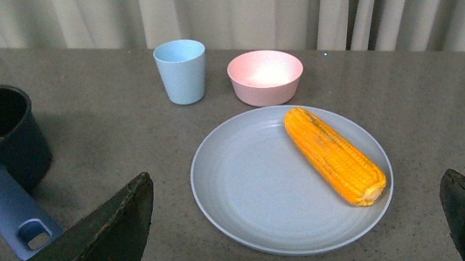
Taken left-right from the claw, the plate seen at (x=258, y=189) is located 1.8 centimetres to the left.
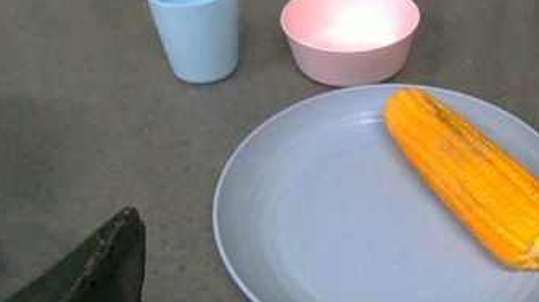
Taken left-right from the claw, the plate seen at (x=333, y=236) is located 2.2 centimetres to the left.
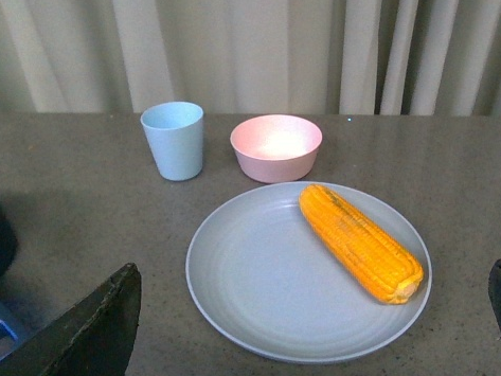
Taken left-right from the claw, the plate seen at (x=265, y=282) is located 2.2 centimetres to the left.
